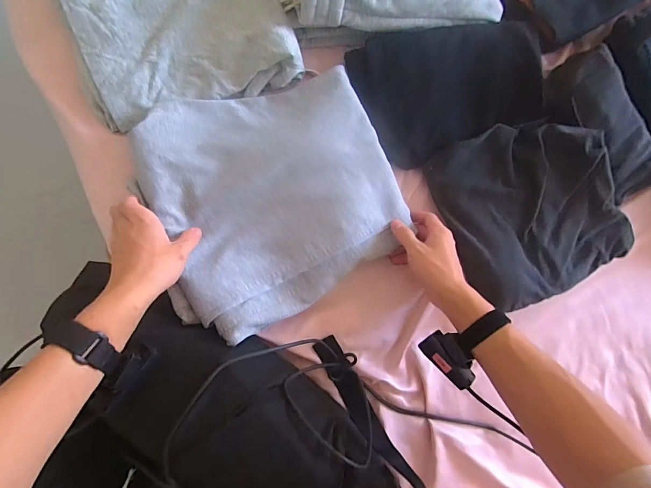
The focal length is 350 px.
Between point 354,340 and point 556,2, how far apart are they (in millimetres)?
645

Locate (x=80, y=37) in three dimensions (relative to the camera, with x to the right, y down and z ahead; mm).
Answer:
(-317, -267, 453)

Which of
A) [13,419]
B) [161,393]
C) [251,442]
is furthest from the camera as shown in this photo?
[161,393]

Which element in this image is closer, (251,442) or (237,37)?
(251,442)

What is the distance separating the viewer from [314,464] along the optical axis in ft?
1.137

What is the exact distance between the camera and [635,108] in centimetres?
56.0

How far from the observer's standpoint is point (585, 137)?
51.6 centimetres

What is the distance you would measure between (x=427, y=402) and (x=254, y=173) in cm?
40.1

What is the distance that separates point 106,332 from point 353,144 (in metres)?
0.360

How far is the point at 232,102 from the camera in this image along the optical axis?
48.2cm

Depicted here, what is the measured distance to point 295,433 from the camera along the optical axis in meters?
0.360

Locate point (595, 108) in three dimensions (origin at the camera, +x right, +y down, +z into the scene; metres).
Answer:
(0.421, -0.212, 0.547)

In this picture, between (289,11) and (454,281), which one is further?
(289,11)

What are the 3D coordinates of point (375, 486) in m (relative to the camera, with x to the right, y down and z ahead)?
(0.054, 0.260, 0.377)

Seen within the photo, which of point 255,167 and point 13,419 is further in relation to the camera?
point 255,167

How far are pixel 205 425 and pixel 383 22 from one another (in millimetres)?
566

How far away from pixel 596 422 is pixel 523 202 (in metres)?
0.311

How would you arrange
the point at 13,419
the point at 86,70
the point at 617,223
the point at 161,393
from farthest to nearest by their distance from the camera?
1. the point at 617,223
2. the point at 86,70
3. the point at 161,393
4. the point at 13,419

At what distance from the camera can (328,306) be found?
50.1 centimetres

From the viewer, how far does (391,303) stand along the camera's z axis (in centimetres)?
50.7

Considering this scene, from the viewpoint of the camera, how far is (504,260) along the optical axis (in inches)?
19.64

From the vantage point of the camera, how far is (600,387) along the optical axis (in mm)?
547

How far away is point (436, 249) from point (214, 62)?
39.0 centimetres
